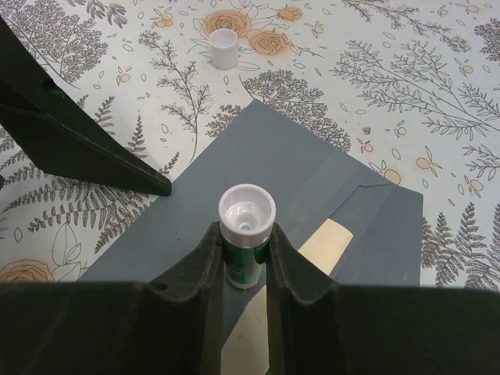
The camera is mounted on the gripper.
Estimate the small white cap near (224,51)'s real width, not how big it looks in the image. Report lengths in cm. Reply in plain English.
The width across the small white cap near (224,51) works out to 1.9 centimetres.
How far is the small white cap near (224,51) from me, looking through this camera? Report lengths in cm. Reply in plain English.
The small white cap near (224,51) is at a depth of 21.7 centimetres.
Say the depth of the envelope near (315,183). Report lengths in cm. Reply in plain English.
Seen from the camera, the envelope near (315,183) lies at a depth of 19.2 centimetres.
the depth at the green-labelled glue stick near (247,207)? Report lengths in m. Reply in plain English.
The estimated depth of the green-labelled glue stick near (247,207) from the camera is 0.108 metres.
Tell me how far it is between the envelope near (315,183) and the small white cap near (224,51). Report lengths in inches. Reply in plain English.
From the envelope near (315,183) to the small white cap near (224,51) it is 4.5 inches.
